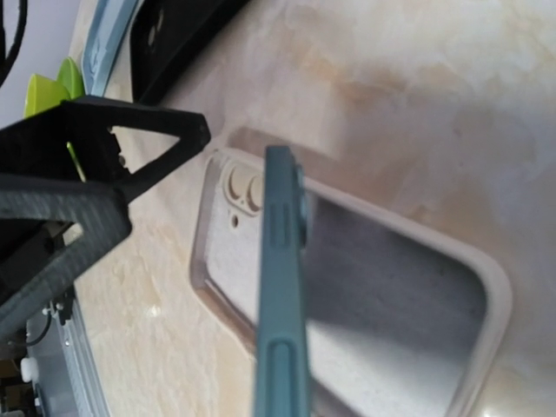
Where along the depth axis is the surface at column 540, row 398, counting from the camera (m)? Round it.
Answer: 0.10 m
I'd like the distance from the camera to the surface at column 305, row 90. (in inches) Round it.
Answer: 7 in
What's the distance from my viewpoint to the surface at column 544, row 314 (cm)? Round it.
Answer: 10 cm
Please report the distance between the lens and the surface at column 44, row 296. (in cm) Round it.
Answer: 13 cm
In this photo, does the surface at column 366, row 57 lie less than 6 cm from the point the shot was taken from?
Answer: No
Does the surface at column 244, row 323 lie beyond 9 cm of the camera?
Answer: Yes
